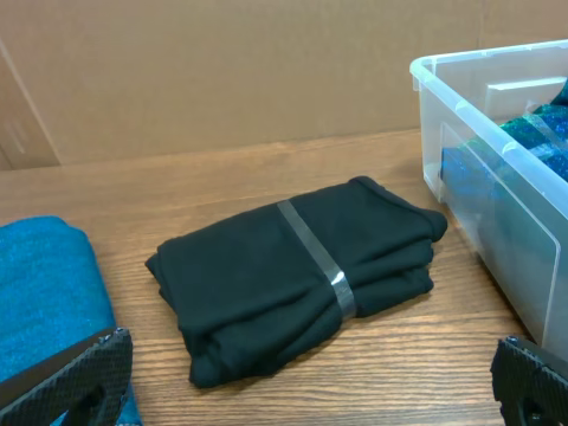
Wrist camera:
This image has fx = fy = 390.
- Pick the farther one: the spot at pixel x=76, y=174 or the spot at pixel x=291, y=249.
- Of the spot at pixel x=76, y=174 and the spot at pixel x=291, y=249, the one with the larger depth is the spot at pixel x=76, y=174.
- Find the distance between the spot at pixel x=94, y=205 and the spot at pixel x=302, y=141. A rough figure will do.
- The Euclidean distance from the spot at pixel x=94, y=205 to the spot at pixel x=302, y=141 measures 310 millimeters.
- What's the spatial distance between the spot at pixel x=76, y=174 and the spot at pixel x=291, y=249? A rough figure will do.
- The distance of the spot at pixel x=76, y=174 from the spot at pixel x=291, y=249 is about 460 millimeters.
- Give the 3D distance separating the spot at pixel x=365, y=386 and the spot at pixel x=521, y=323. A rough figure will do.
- The real-world distance between the spot at pixel x=365, y=386 and the spot at pixel x=521, y=323 is approximately 128 millimeters.
